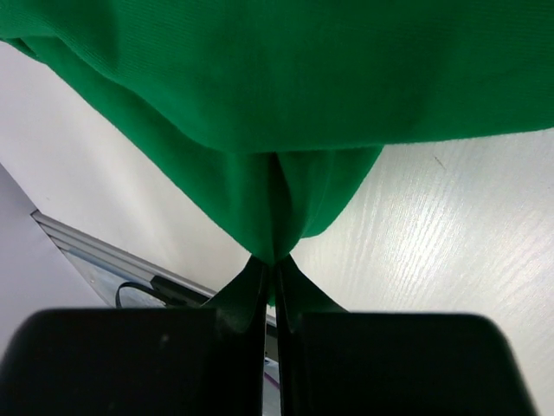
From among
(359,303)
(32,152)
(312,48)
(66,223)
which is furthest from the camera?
(66,223)

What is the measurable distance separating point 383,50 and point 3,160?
0.442m

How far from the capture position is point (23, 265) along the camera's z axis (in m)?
0.471

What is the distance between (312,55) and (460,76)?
39 millimetres

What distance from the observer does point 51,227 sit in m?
0.464

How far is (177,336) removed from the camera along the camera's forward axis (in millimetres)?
33

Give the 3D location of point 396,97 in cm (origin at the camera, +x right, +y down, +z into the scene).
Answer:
(3.2, -3.0, 9.0)

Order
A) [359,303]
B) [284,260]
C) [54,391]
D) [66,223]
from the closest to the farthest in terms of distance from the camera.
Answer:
[54,391]
[284,260]
[359,303]
[66,223]

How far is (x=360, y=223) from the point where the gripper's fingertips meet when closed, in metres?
0.060

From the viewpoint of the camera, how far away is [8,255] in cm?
44.7

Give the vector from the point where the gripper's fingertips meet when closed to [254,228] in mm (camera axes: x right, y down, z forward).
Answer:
(-6, -11, -22)

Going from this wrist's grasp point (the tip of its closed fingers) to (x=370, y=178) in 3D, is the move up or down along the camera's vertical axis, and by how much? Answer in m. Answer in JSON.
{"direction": "up", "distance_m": 0.033}

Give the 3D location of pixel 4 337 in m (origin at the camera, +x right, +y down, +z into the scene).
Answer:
(-0.382, 0.178, 0.470)

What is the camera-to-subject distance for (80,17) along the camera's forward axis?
0.290ft

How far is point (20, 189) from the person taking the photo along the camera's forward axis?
0.436 meters

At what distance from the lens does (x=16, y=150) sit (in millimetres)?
336

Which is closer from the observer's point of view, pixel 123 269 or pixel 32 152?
pixel 32 152

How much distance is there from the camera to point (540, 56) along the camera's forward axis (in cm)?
8.0

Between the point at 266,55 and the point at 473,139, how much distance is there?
8.6cm

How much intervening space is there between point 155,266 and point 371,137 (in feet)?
1.122

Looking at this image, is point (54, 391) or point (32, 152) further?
point (32, 152)

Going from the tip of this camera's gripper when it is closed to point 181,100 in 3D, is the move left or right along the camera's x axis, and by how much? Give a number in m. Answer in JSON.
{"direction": "left", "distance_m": 0.023}

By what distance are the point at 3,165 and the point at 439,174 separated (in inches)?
17.94

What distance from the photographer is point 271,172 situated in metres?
0.121

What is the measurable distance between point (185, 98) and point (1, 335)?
1.825ft

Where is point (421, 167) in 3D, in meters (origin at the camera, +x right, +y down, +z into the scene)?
(0.061, -0.018, 0.143)

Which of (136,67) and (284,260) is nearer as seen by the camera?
(136,67)
